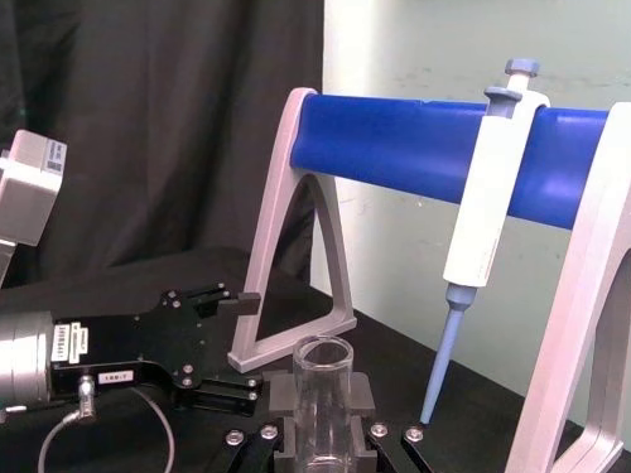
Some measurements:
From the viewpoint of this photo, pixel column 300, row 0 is 81.0 cm away.
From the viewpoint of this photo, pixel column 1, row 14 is 59.8 cm away.
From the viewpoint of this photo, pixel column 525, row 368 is 83.9 cm away.
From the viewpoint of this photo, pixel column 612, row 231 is 27.1 cm away.
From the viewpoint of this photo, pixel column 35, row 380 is 28.7 cm away.
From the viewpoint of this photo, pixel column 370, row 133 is 40.6 cm away.
